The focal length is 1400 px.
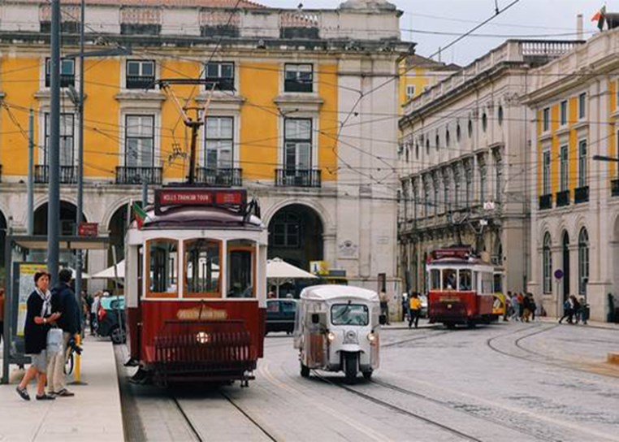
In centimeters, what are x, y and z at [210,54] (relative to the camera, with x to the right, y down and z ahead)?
(-439, -739, 6212)

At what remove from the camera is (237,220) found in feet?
72.8

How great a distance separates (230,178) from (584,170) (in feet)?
63.1

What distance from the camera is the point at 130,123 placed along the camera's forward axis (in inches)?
2451

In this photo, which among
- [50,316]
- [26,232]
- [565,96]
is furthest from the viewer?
[565,96]

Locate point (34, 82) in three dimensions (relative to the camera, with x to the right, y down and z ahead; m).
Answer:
(-12.05, -6.07, 61.19)

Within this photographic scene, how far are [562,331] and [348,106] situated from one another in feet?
48.5

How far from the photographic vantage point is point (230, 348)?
21500 millimetres

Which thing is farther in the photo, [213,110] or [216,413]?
[213,110]

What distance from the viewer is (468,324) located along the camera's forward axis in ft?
192

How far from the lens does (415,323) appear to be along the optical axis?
196 ft

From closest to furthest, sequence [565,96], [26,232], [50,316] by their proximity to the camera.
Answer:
[50,316], [26,232], [565,96]

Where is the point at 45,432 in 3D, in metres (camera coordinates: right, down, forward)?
(-2.90, 2.32, 15.31)

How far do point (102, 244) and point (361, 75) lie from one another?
38.8m

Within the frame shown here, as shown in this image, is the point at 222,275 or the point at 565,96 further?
the point at 565,96

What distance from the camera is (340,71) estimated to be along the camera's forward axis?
6259 centimetres

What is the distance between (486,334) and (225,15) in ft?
65.2

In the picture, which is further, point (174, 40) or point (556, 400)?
point (174, 40)

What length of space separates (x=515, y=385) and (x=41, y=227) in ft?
131

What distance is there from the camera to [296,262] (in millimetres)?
65688

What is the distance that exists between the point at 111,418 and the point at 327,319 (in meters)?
9.44

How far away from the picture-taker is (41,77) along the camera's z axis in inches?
2409

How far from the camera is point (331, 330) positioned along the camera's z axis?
2592 cm
